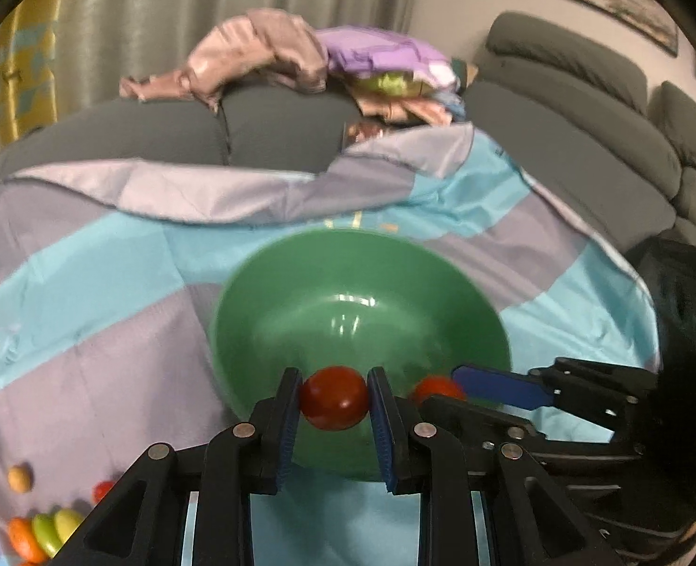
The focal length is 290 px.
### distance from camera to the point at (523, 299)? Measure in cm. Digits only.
37.1

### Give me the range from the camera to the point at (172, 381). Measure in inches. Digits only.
7.1

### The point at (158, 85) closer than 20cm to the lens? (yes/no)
no

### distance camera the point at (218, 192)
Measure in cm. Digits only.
36.7

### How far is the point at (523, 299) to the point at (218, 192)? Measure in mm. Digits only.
462

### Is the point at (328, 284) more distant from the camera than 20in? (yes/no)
no

